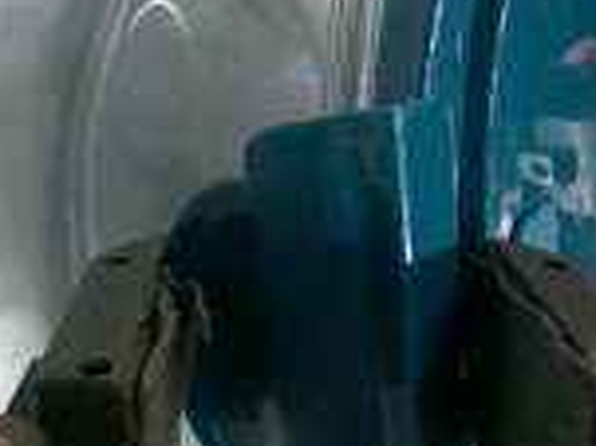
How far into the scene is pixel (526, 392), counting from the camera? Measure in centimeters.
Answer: 8.6 centimeters
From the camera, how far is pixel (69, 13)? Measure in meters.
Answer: 0.145 meters
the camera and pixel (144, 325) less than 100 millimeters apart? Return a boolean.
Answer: True
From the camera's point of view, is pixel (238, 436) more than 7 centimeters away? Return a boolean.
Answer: True
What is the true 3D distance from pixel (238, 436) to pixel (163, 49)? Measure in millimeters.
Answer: 79 millimeters
